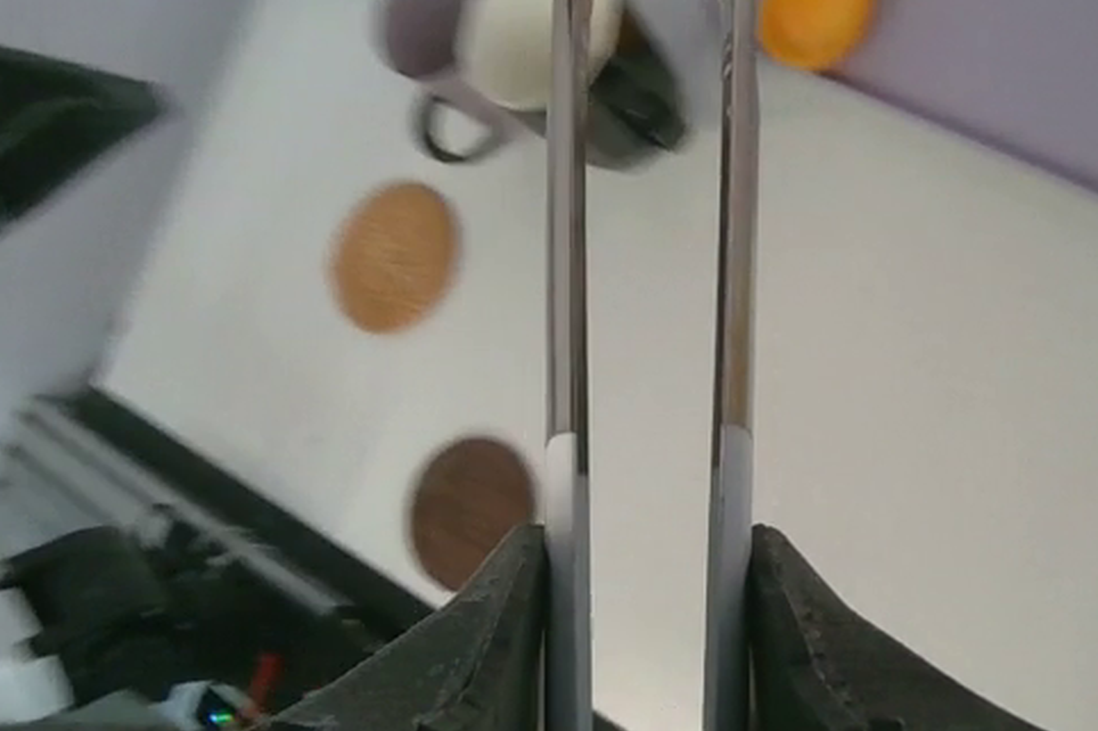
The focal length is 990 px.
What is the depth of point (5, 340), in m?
0.76
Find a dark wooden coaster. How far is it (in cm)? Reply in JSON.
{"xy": [474, 481], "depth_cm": 57.8}
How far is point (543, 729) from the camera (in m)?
0.12
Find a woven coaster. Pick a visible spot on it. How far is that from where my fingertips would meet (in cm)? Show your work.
Where the fingertips would meet: at (651, 542), depth ≈ 14.9 cm
Woven coaster: at (395, 249), depth ≈ 63.3 cm
Forward = object depth - fingertip depth = 63.3 - 14.9 = 48.4 cm
Right of the fingertips ≈ -17.1 cm
Down from the fingertips ≈ -13.4 cm
Total distance = √(forward² + right² + down²) = √(48.4² + (-17.1)² + (-13.4)²) = 53.1 cm
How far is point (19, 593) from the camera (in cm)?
50.1
